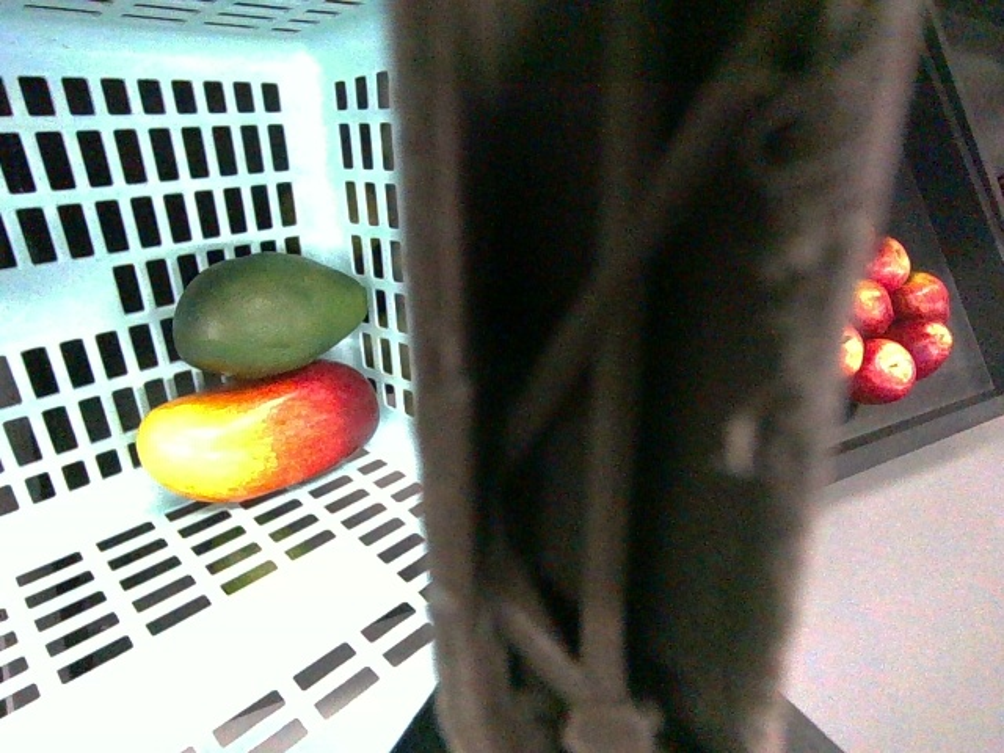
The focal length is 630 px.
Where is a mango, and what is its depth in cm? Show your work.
Location: (259, 432)
Opposite edges: (145, 467), (377, 405)
Size in pixels = √((377 - 145)² + (467 - 405)²) = 240 px
Real size ≈ 11.0 cm
Depth = focal length · real size / size in pixels = 630 · 11.0 / 240 = 28.9 cm
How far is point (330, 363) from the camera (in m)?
0.324
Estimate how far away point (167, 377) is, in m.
0.301
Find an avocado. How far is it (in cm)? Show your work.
Location: (269, 314)
Opposite edges: (173, 333), (365, 293)
Size in pixels = √((365 - 173)² + (333 - 293)²) = 196 px
Real size ≈ 9.0 cm
Depth = focal length · real size / size in pixels = 630 · 9.0 / 196 = 28.9 cm
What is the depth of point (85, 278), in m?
0.275
